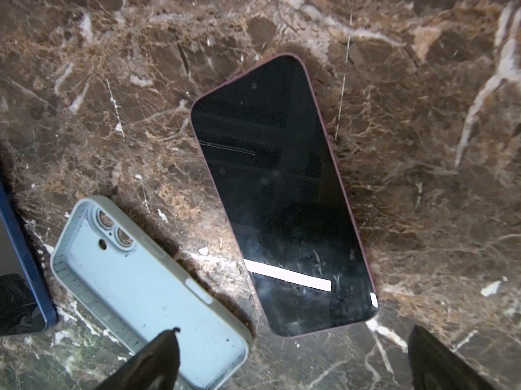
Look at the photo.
- So in this frame, is the gripper off to the left or the right of the case located at [122, 277]?
a: left
b: right
- b
- If the robot picked up the phone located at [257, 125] and carried it over to the case located at [122, 277], would it move up or down in the image?
a: up
b: down
- b
- Getting the case located at [122, 277] to the phone means moving it which way on screen, right or left?
a: left
b: right
- b
